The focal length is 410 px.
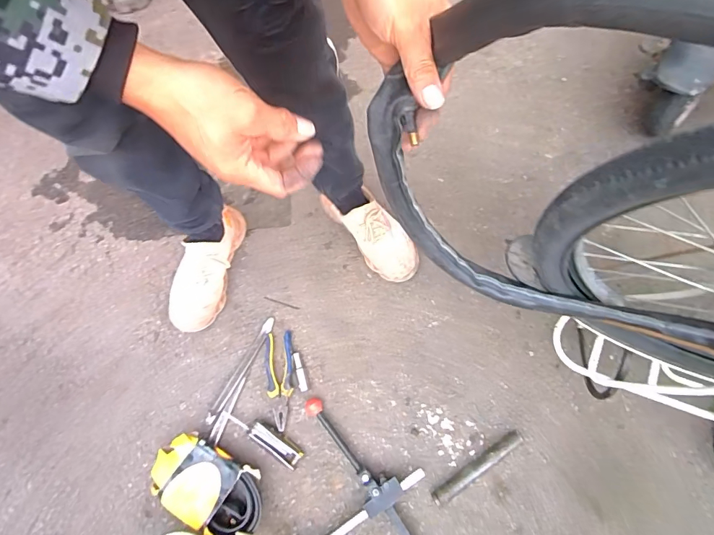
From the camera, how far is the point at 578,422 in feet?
2.610

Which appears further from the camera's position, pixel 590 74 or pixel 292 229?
pixel 590 74

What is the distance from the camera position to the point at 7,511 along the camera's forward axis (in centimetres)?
74.5

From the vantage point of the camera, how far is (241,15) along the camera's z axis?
1.488 ft

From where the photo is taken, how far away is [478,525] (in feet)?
2.396

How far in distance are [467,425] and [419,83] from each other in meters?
0.668

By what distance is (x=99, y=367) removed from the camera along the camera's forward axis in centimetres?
85.0

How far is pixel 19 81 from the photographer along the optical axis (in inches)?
10.36

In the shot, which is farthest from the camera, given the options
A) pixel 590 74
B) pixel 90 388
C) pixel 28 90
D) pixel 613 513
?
pixel 590 74

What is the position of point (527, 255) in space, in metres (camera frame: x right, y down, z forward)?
(0.231, -0.016, 0.560)

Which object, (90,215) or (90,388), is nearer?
(90,388)

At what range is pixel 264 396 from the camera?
0.821m

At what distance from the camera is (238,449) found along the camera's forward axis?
0.784m

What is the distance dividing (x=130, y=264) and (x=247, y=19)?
677mm

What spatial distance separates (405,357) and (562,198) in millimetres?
545

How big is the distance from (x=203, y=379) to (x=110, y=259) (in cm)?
36.7

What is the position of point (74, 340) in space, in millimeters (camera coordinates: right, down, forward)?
(-599, 156, 876)

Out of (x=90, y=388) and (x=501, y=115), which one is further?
(x=501, y=115)

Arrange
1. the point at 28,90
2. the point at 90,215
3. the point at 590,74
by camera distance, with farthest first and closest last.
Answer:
1. the point at 590,74
2. the point at 90,215
3. the point at 28,90

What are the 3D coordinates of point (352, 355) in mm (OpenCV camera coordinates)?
(-9, 182, 849)

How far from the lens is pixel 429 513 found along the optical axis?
0.742 metres

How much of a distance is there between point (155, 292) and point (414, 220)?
682 mm

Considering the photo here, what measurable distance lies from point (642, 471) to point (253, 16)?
961 millimetres
